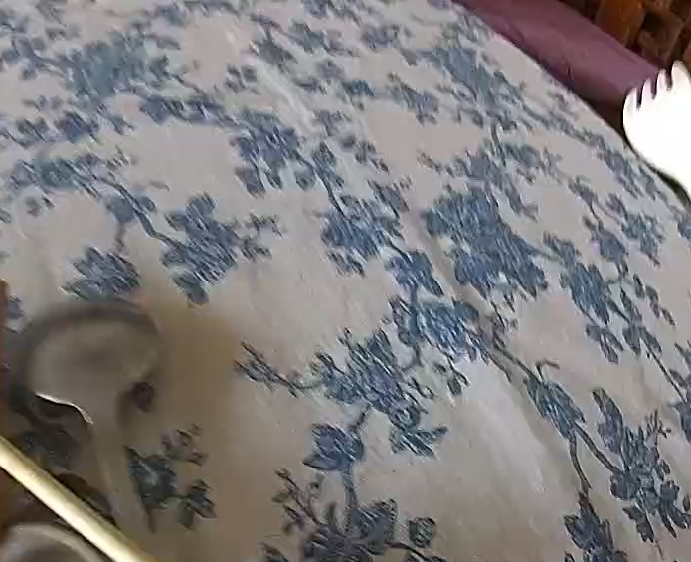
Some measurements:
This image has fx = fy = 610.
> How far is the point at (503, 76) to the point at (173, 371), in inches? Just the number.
13.7
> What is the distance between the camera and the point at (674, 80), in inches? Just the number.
5.7
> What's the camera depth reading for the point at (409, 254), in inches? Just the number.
9.2
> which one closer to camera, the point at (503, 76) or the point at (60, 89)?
point at (60, 89)
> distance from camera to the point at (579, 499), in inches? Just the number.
6.8
